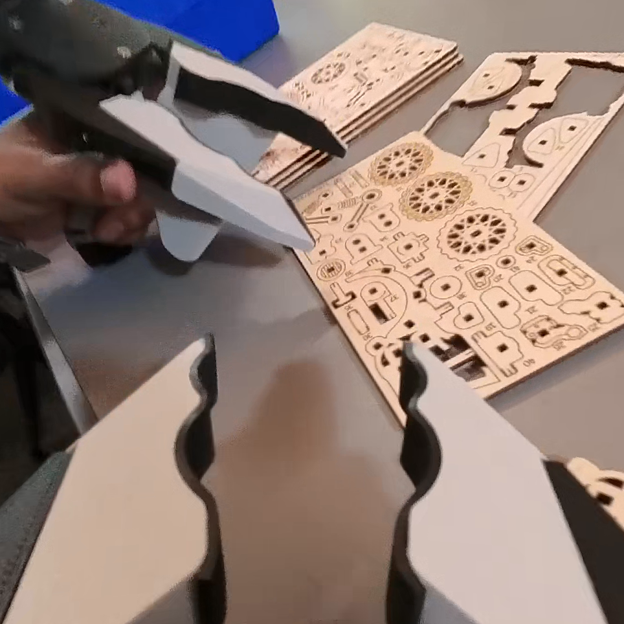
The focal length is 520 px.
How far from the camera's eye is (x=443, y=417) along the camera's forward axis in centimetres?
9.9

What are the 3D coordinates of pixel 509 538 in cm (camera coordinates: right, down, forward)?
(2.9, 3.3, 7.2)

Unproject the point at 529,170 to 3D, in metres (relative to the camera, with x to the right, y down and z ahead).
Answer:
(0.101, -0.063, 0.254)

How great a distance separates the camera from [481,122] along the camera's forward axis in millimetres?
297

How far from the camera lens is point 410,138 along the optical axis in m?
0.304

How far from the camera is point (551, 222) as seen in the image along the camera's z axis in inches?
9.11

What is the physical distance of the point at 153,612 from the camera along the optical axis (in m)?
0.061

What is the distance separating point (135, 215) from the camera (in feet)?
0.905

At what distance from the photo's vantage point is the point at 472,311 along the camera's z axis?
211mm

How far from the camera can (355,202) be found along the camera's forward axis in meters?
0.285

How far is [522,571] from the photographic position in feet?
0.220
